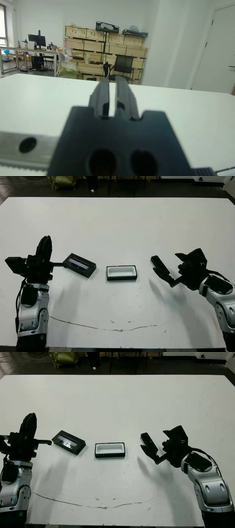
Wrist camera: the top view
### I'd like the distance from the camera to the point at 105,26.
2515 mm

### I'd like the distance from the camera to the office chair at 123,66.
2545 mm

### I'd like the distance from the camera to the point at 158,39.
2418 mm

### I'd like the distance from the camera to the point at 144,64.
2740 mm

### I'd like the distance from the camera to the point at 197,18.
2270 mm

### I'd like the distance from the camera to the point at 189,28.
2327 mm

